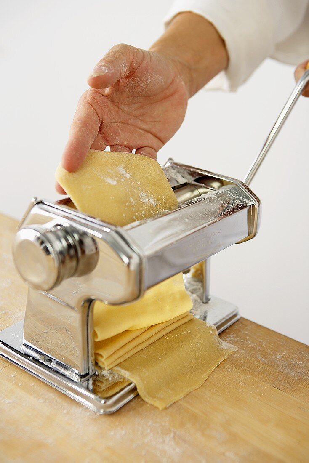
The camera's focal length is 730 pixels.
### Determine whether the silver adjustment dial is narrower than 2in.
Yes

